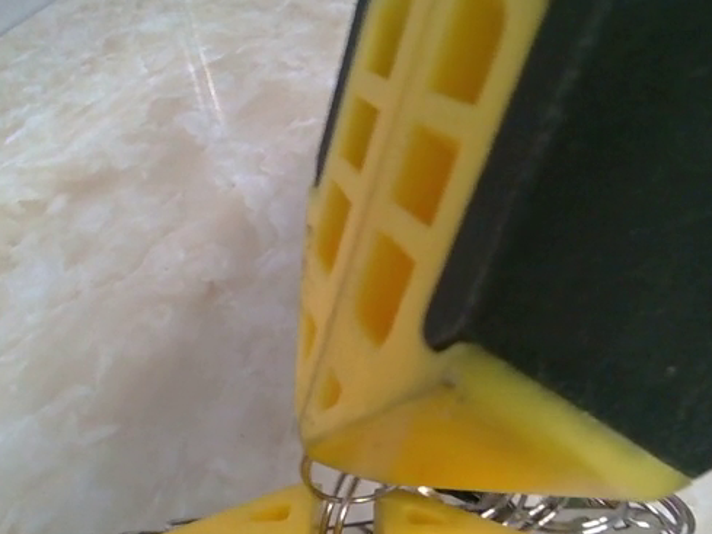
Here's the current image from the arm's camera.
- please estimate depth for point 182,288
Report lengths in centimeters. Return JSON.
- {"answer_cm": 29.1}
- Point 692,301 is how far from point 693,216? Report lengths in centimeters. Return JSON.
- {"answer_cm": 0.8}
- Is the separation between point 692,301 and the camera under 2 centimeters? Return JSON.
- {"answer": false}
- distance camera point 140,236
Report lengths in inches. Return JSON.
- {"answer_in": 12.6}
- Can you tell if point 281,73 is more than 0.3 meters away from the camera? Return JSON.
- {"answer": true}
